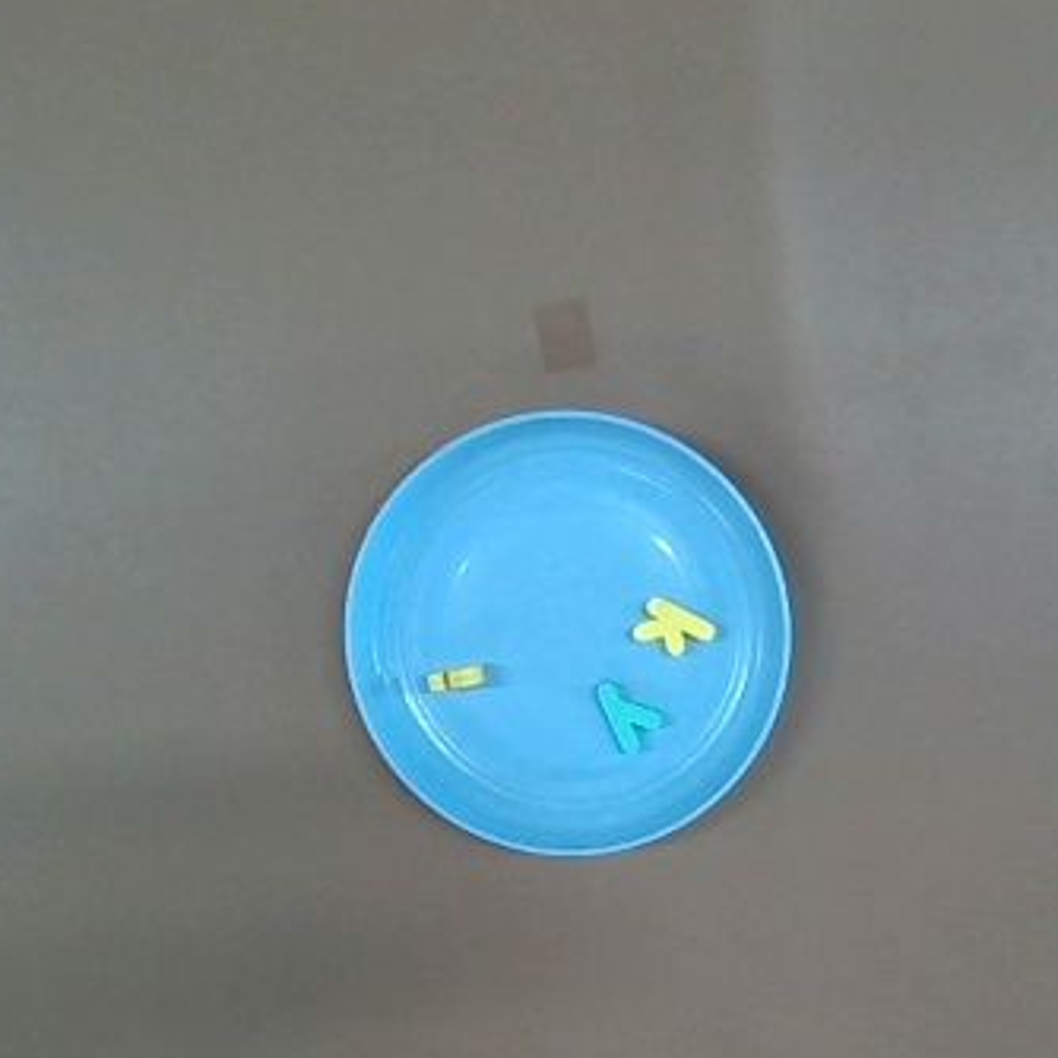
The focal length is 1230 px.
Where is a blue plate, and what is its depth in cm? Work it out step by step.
Location: (549, 723)
Edge pixels: (346, 633), (790, 633)
Size in pixels = 790 - 346 = 444 px
Physical size ≈ 19.6 cm
Distance from the camera = focal length × physical size / size in pixels = 1230 × 19.6 / 444 = 54.3 cm
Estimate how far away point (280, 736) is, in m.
0.571
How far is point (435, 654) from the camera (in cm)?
55.9
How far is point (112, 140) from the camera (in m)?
0.538
